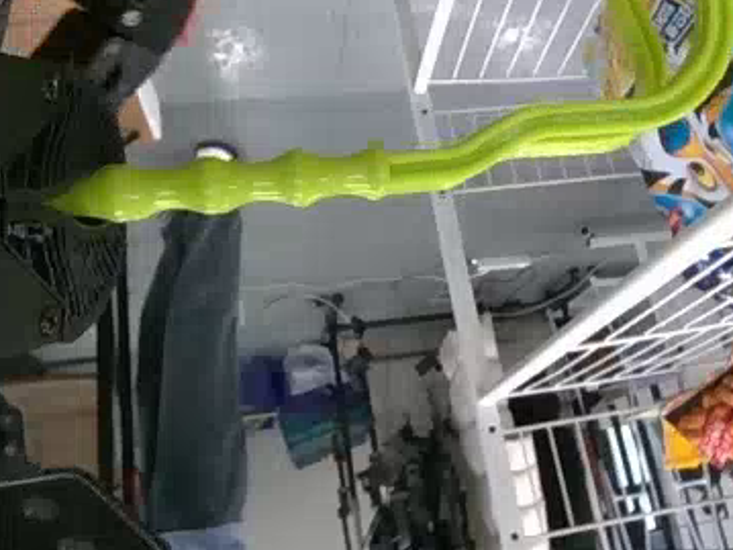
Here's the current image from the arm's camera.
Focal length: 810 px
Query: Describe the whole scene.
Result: A dark gripper at the left edge is at the end of a long, bright yellow-green handle-like piece that curves away to the upper right. White wire racks and colourful packages are on the right. Behind them are a grey floor, a dark trouser leg, and some black stands and equipment.
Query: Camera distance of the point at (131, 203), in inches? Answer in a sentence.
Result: Relative to the camera, the point at (131, 203) sits at a depth of 7.0 inches.
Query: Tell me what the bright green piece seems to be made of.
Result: Shiny moulded plastic
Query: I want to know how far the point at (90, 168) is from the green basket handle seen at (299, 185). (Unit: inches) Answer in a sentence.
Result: A straight line from the point at (90, 168) to the green basket handle seen at (299, 185) would be 1.8 inches long.
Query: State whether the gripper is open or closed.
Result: The gripper seems to be closed, or nearly so, around the end of the bright green object.
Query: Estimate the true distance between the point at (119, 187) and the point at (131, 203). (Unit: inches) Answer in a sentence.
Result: Taking depth into account, the point at (119, 187) and the point at (131, 203) are 0.2 inches apart.
